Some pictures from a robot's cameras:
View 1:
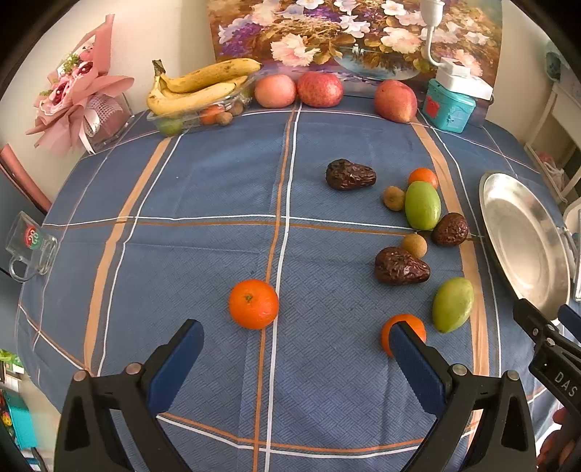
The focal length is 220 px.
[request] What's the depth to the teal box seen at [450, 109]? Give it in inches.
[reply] That's 9.8 inches.
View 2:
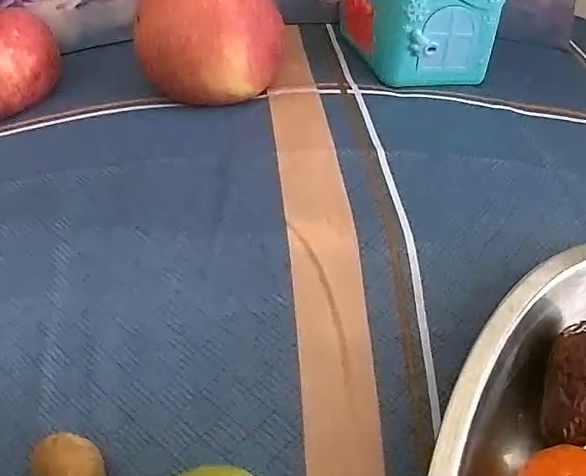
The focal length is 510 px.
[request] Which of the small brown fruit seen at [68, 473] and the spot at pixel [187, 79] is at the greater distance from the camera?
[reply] The spot at pixel [187, 79] is the more distant one.
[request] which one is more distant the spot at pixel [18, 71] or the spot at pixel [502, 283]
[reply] The more distant is the spot at pixel [18, 71].
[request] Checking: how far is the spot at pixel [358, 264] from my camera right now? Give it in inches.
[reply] 7.2 inches or so.
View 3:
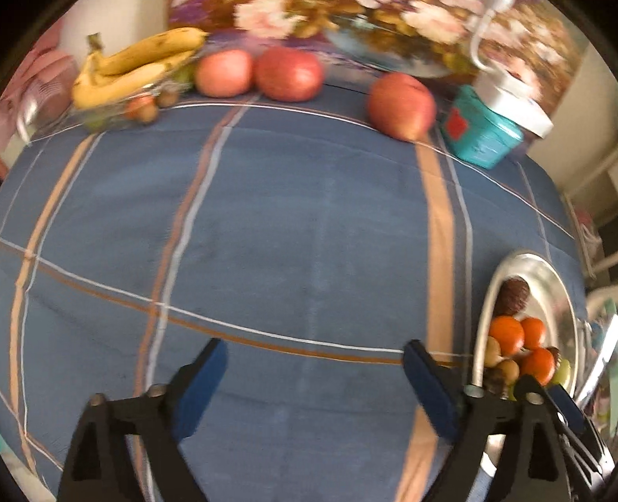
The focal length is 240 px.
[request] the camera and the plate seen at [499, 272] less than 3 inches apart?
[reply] no
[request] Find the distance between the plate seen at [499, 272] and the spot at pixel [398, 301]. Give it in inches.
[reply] They're about 3.7 inches apart.
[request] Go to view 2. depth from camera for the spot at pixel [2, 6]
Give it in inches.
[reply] It's 10.8 inches away.
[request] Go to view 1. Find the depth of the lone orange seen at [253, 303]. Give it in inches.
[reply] Its depth is about 6.1 inches.
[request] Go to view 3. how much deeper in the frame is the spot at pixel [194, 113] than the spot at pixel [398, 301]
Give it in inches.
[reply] The gap is 2.1 inches.
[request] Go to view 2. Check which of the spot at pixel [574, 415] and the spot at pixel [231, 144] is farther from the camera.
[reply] It's the spot at pixel [231, 144].
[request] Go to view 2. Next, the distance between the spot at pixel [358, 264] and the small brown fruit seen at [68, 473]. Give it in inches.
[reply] My estimate is 4.8 inches.
